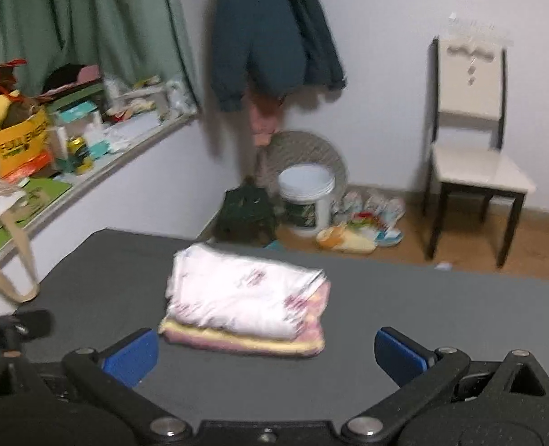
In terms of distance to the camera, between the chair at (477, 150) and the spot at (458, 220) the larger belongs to the spot at (458, 220).
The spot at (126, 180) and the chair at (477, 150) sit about 1478 mm from each other.
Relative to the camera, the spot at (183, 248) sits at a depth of 791 mm.
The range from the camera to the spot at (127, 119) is 1140 mm.
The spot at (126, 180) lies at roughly 1054 mm from the camera.
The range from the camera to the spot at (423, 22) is 1240 mm.
